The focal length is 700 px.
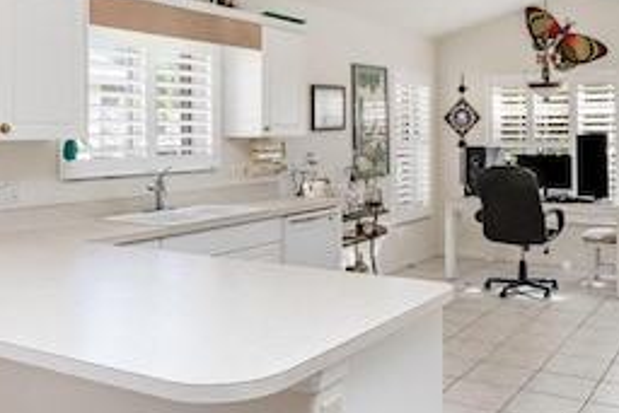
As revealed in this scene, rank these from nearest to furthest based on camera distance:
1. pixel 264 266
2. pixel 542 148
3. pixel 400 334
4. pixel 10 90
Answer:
pixel 400 334 < pixel 264 266 < pixel 10 90 < pixel 542 148

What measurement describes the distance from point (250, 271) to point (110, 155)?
1.67 m

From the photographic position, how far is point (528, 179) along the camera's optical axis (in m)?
5.23

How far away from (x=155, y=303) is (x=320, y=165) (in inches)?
142

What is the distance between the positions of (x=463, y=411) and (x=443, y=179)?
13.8 feet

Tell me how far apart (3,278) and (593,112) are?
5.60m

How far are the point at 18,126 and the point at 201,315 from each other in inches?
67.5

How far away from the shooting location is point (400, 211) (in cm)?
654

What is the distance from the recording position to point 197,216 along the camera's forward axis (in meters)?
3.74

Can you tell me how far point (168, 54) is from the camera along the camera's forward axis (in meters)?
3.83

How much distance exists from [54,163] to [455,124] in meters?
4.54

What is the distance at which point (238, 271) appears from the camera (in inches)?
88.6

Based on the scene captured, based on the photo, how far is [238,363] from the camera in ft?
4.51

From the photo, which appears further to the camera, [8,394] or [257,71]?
[257,71]

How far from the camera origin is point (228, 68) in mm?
4246

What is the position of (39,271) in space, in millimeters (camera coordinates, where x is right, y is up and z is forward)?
(-831, -191, 2292)

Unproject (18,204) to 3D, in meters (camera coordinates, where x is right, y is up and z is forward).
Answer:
(-1.31, 0.03, 3.32)

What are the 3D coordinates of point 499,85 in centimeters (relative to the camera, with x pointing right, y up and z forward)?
(193, 123, 685)

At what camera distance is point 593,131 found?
6.32 metres

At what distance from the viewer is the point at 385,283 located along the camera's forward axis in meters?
2.03

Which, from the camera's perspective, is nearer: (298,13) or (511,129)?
(298,13)

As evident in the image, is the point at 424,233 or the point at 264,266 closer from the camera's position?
the point at 264,266

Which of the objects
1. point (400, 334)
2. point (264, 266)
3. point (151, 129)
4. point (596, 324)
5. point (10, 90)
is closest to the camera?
point (400, 334)
